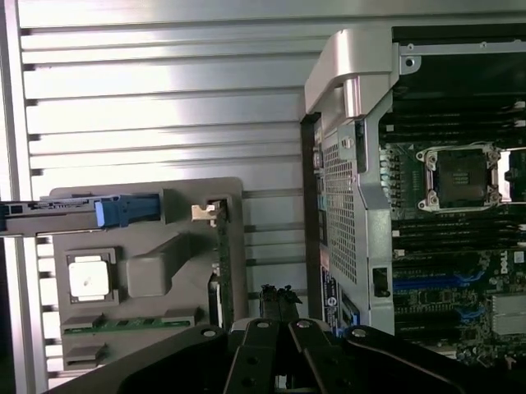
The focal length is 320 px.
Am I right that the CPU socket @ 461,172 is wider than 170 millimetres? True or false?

false

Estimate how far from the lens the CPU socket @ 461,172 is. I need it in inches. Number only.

14.3

